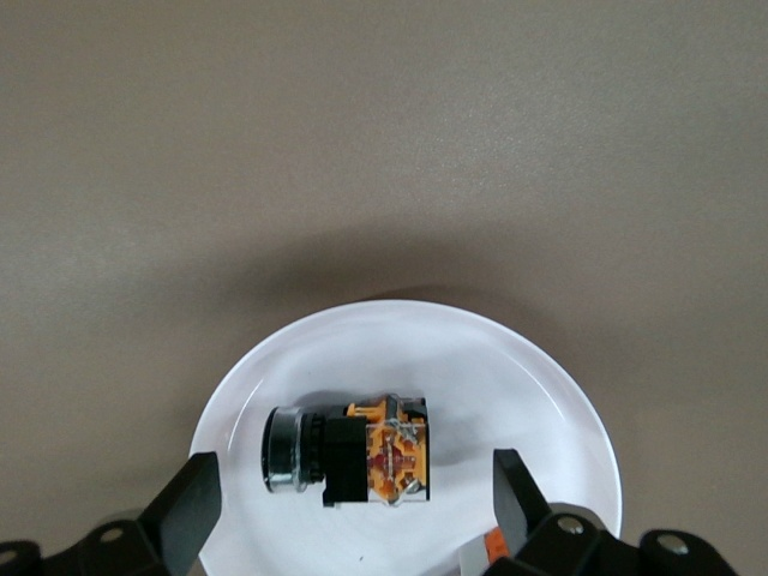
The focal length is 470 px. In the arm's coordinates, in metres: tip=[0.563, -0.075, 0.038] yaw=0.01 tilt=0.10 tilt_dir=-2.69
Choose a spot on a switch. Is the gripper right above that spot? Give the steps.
Switch: at (348, 460)
Going straight down, the gripper lands at: (364, 428)
Gap right in the picture ≈ -0.006 m
Gap up in the picture ≈ -0.012 m
Picture right, in the arm's axes = (cos(yaw), sin(yaw)) = (cos(0.01), sin(0.01)) = (1.000, 0.010)
Picture up, in the arm's axes = (-sin(yaw), cos(yaw)) = (-0.010, 1.000)
Move = gap right · picture right + gap up · picture up = -0.006 · (1.000, 0.010) + (-0.012) · (-0.010, 1.000) = (-0.006, -0.012) m
Target = tip + move = (0.563, -0.075) + (-0.006, -0.012) = (0.557, -0.087) m
Distance to move = √((-0.006)² + (-0.012)²) = 0.013 m
Lined up (within 0.02 m)? 0.013 < 0.02, so yes
